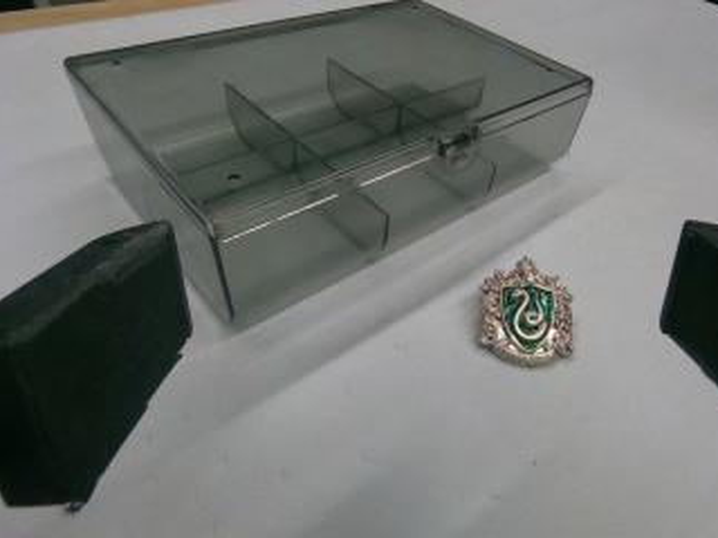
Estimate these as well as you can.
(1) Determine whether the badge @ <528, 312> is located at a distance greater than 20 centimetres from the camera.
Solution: no
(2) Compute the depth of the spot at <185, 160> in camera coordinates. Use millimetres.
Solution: I'd say 238 millimetres.
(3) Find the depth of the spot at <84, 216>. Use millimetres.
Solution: The camera is 207 millimetres from the spot at <84, 216>.
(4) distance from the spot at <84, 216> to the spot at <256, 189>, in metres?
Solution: Approximately 0.069 metres.
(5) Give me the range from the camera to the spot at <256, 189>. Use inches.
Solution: 8.7 inches or so.
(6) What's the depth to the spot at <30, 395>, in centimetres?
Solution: It's 5.5 centimetres away.
